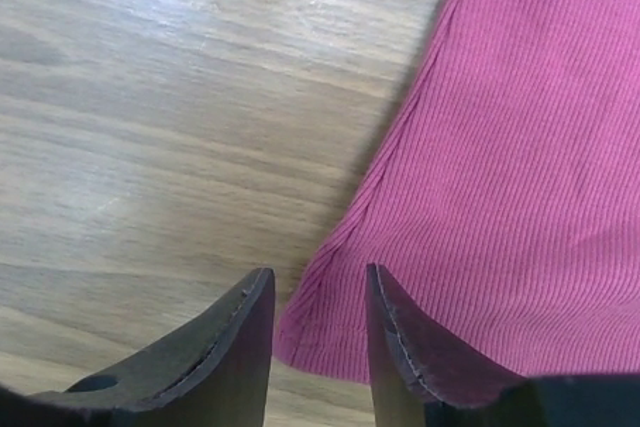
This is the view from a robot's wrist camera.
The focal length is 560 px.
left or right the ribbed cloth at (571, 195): right
